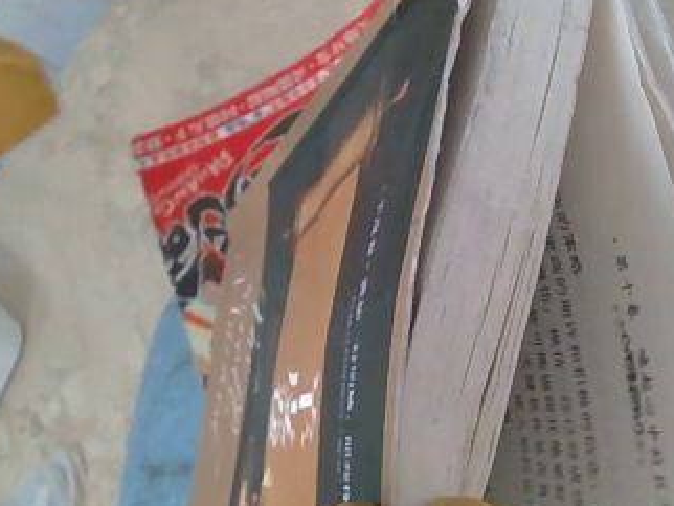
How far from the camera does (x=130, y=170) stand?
50.9cm

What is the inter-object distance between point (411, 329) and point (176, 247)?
0.29 meters

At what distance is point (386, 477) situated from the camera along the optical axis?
0.294ft

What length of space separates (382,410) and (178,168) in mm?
326

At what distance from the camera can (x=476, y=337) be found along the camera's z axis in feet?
0.31

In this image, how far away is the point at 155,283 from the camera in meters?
0.46

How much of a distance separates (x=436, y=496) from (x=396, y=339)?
0.059ft

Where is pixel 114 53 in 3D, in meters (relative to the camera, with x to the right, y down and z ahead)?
(-0.150, -0.136, 0.571)

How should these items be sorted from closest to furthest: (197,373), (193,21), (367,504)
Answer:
(367,504) < (197,373) < (193,21)

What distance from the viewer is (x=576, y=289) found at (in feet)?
0.40

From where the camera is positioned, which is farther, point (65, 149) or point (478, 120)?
point (65, 149)

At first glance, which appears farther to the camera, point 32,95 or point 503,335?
point 32,95

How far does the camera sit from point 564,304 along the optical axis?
0.399 feet

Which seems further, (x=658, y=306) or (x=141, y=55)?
(x=141, y=55)

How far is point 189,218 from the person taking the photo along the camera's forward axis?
37.7 cm

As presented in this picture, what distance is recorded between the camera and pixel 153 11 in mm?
550

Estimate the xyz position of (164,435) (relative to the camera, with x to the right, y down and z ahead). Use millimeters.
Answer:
(-71, 76, 350)

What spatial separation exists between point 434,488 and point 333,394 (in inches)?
1.02

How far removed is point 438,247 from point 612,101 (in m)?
0.04

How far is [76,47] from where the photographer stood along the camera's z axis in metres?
0.63

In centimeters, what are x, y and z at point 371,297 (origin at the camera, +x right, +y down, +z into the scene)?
(0.5, 0.6, 10.5)

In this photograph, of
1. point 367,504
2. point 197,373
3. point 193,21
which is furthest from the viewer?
point 193,21
